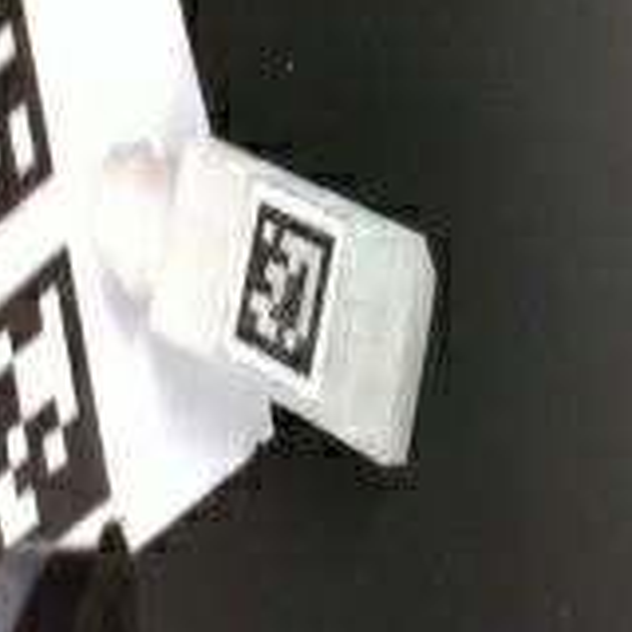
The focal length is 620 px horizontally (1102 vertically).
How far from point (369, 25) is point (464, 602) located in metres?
0.094

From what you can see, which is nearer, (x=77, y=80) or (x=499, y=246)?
(x=499, y=246)

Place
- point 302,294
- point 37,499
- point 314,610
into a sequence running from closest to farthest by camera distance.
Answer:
point 302,294 → point 314,610 → point 37,499

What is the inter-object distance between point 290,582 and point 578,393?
0.268 feet

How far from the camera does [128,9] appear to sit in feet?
0.666

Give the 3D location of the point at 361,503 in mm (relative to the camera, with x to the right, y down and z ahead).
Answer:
(12, 29, 170)

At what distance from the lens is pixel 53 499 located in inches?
7.74

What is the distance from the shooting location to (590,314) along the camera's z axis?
6.17 inches

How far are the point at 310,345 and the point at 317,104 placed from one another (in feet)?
0.174

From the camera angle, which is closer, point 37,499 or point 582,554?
point 582,554

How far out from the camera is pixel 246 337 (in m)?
0.151

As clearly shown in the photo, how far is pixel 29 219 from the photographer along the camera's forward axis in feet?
0.680

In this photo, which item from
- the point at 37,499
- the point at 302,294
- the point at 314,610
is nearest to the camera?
the point at 302,294

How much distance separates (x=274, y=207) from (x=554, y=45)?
81 mm

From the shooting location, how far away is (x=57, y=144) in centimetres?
20.7

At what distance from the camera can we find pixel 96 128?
0.203 m

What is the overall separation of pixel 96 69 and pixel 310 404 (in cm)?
10.7

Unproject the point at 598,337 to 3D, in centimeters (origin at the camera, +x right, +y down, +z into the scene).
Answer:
(7.2, 0.3, 15.6)

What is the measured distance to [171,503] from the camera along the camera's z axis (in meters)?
0.186

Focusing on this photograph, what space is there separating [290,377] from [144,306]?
6.6 cm

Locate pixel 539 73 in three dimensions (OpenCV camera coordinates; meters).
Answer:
(0.061, -0.037, 0.165)

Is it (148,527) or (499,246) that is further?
(148,527)

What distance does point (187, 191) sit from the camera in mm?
157
